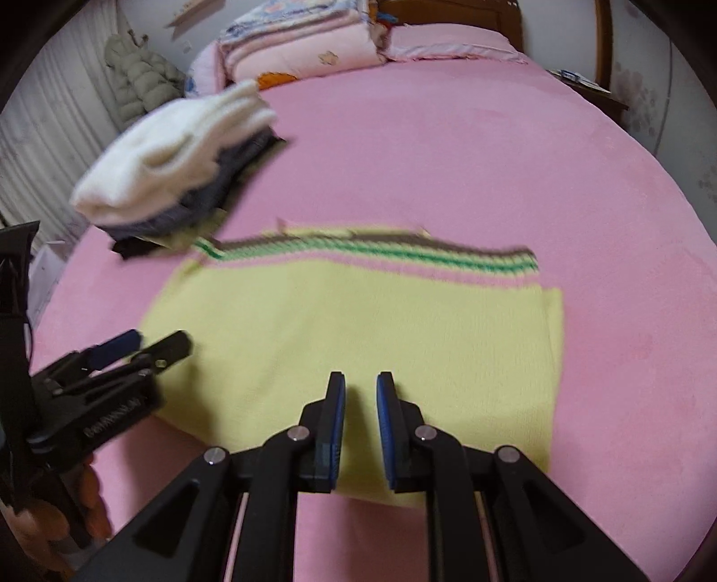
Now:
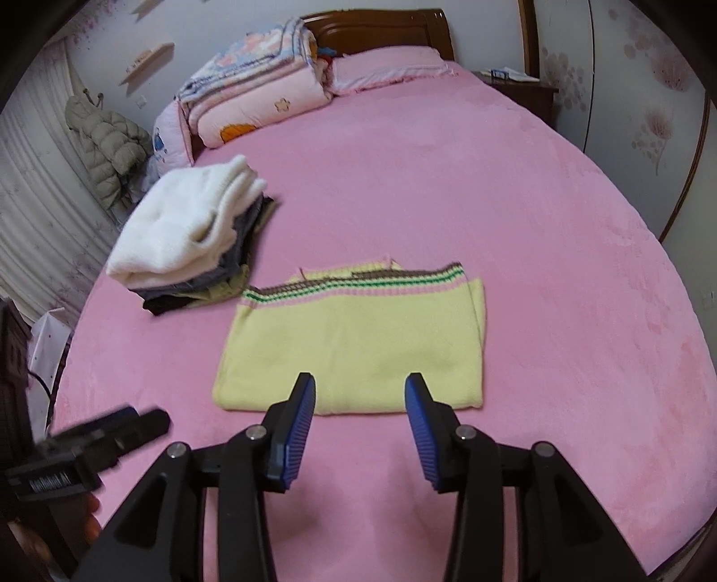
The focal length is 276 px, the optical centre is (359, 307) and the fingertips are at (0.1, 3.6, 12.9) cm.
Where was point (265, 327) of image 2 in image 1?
[209, 292]
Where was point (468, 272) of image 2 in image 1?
[544, 273]
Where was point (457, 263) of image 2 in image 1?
[529, 252]
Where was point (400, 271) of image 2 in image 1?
[431, 241]
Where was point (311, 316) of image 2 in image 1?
[277, 285]
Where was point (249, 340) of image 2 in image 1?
[184, 306]
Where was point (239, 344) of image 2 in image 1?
[169, 310]
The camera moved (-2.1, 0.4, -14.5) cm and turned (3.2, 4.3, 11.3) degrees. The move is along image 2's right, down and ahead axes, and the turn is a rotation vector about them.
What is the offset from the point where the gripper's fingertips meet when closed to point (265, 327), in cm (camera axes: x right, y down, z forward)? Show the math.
Same point in image 1: (209, 292)
Lens distortion: too large to triangulate
Depth ≈ 34.7 cm
Right of the camera ≈ -12.5 cm
Down from the camera ≈ 2.6 cm
From the fingertips = (right, down, depth) - fingertips = (-12.5, 2.6, 34.7) - (0.1, 3.6, 12.9) = (-12.6, -1.0, 21.8) cm
Between the fingers? no
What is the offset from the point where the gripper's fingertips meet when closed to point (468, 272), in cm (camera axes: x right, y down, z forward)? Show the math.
Same point in image 1: (544, 273)
Lens distortion: too large to triangulate
Depth ≈ 32.7 cm
Right of the camera ≈ 13.8 cm
Down from the camera ≈ -4.4 cm
From the fingertips = (right, down, depth) - fingertips = (13.8, -4.4, 32.7) - (0.1, 3.6, 12.9) = (13.7, -8.0, 19.8) cm
Between the fingers? no
